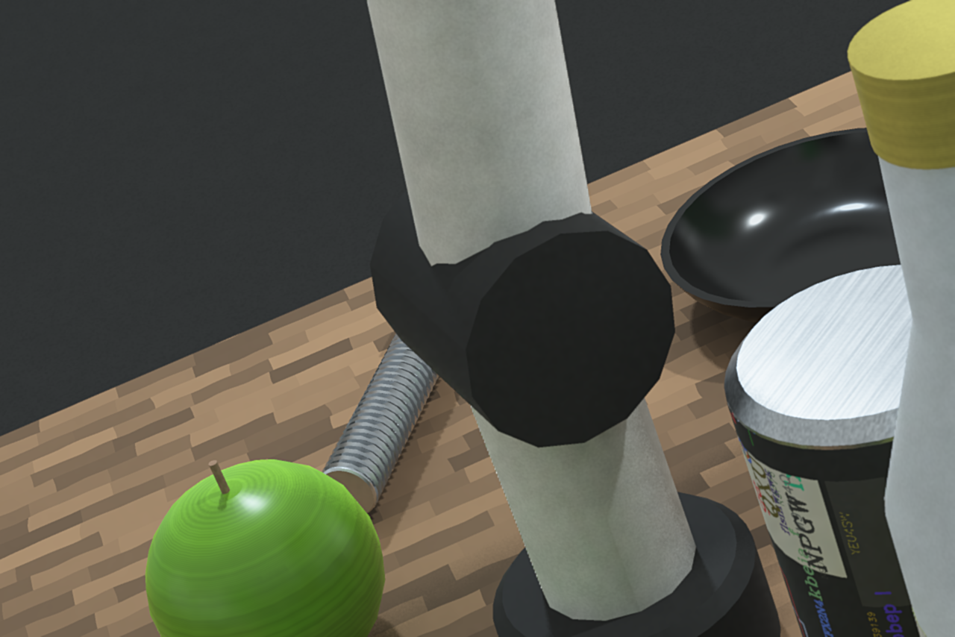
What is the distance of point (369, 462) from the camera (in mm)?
735

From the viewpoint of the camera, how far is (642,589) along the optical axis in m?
0.605

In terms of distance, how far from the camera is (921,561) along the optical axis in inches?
16.74

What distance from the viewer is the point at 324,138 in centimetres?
277.2

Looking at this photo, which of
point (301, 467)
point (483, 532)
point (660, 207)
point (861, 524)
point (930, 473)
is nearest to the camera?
point (930, 473)

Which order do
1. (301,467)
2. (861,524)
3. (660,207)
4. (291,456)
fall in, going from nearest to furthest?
1. (861,524)
2. (301,467)
3. (291,456)
4. (660,207)

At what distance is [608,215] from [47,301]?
185.6 cm

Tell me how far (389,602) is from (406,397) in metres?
0.081

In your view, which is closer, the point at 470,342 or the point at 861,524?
the point at 861,524

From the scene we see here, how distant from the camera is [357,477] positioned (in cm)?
72.9

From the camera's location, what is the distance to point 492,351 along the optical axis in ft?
1.804

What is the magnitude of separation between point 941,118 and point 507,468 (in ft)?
0.763

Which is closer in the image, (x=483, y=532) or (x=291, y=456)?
(x=483, y=532)

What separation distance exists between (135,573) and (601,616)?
21.0 centimetres

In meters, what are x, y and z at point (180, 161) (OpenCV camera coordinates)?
(-0.358, -0.189, 2.848)

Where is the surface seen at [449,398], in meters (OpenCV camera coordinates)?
(-0.009, 0.027, 0.792)

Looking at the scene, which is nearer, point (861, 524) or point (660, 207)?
point (861, 524)

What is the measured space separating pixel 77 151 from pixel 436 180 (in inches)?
97.70

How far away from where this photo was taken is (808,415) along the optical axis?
1.649ft

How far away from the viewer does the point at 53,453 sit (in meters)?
0.846

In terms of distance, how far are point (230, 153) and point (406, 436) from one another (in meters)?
2.094

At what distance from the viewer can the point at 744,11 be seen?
8.851 feet

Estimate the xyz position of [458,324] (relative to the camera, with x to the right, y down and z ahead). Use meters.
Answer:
(-0.004, 0.001, 0.551)
